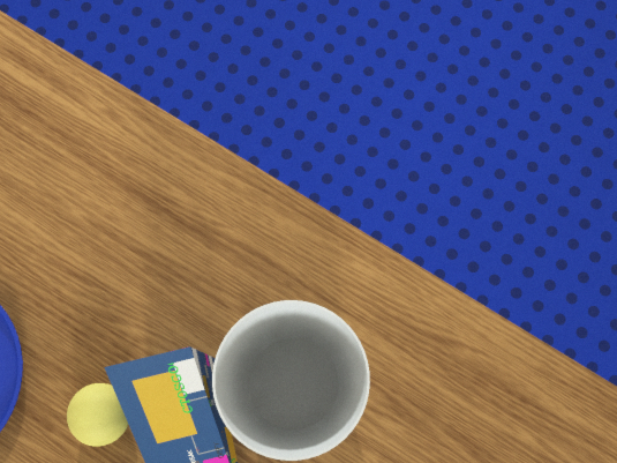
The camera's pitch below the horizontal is 78 deg.
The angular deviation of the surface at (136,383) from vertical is 44 deg.
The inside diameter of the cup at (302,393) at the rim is 8.5 centimetres.
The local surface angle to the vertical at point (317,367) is 90 deg.
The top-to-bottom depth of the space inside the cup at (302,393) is 12.9 centimetres.
